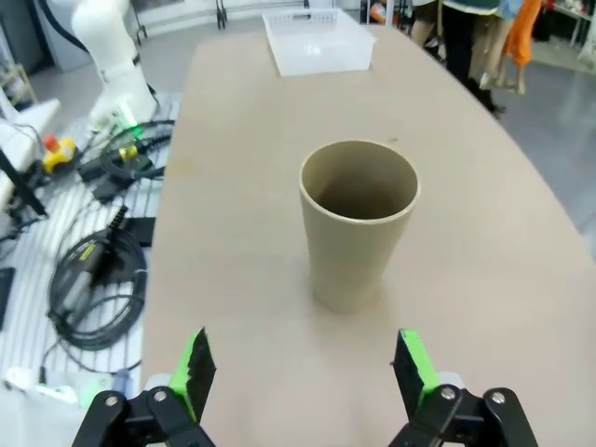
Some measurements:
Depth reading at the surface at (x=103, y=63)? -> Close to 626 millimeters.
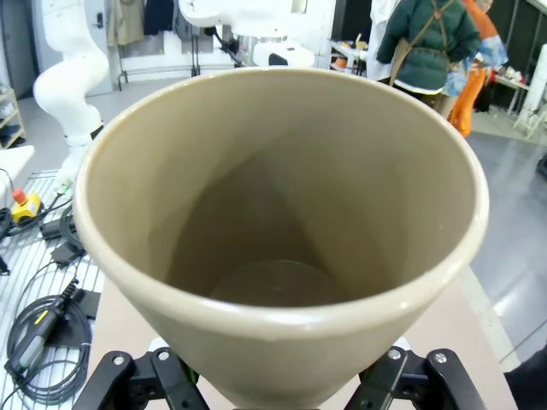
Depth reading at the surface at (x=489, y=143)? -> Close to 3052 millimeters.
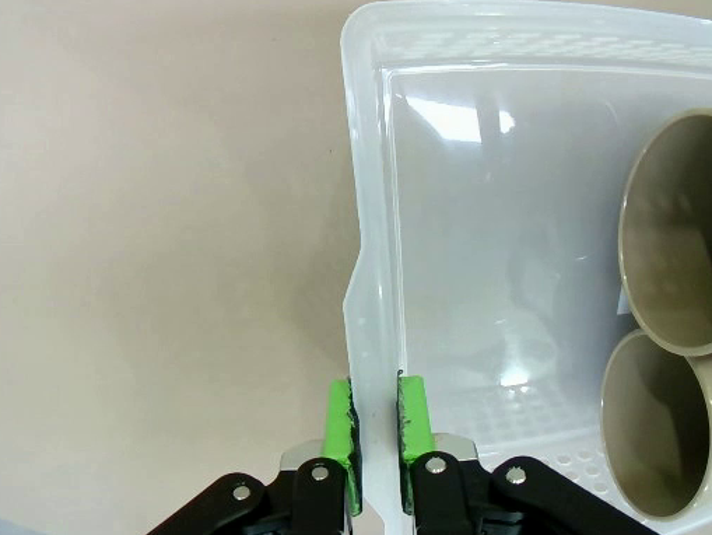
Depth reading at the surface at (x=134, y=119)? -> Close to 213 millimeters.
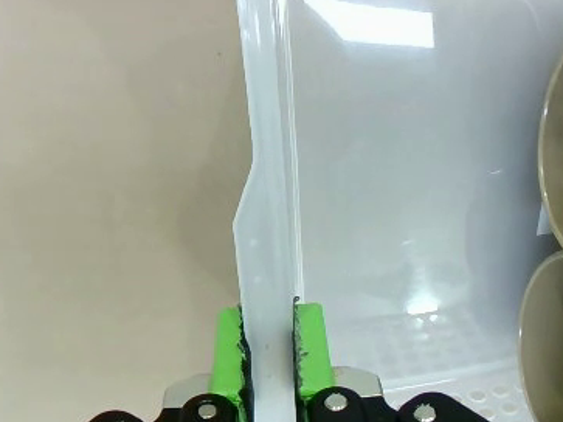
Depth reading at the surface at (x=521, y=236)? -> Close to 226 millimeters.
